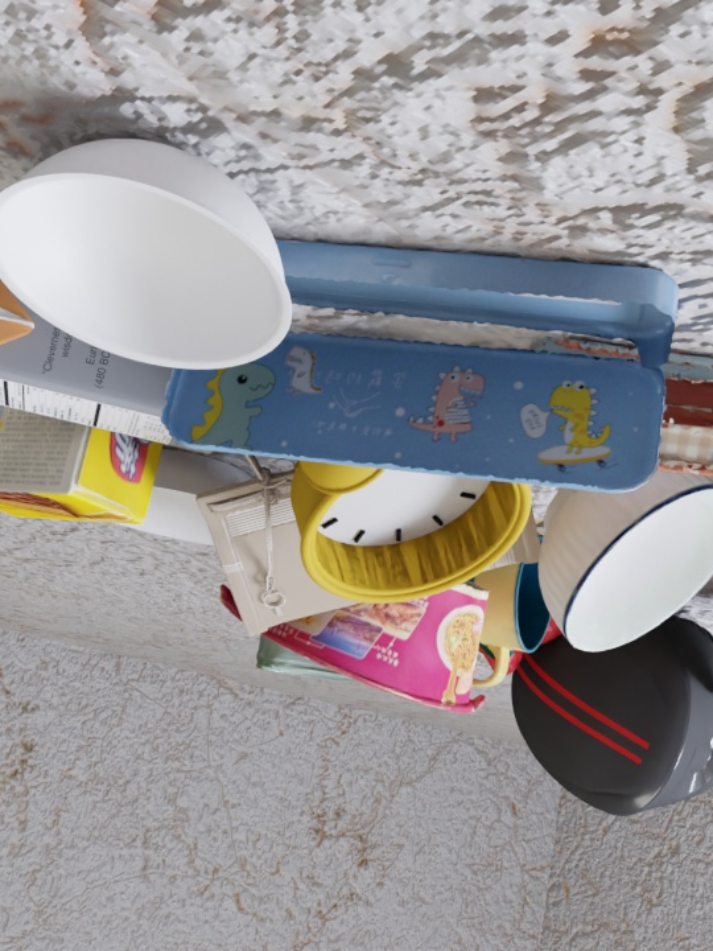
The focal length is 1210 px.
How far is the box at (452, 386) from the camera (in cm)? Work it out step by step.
Endpoints: (172, 372), (661, 421)
Actual span ≈ 19.4 cm
Apparent span = √((661 − 172)² + (421 − 372)²) = 491 px
Depth = focal length × actual span ÷ apparent span = 1210 × 19.4 ÷ 491 = 47.8 cm
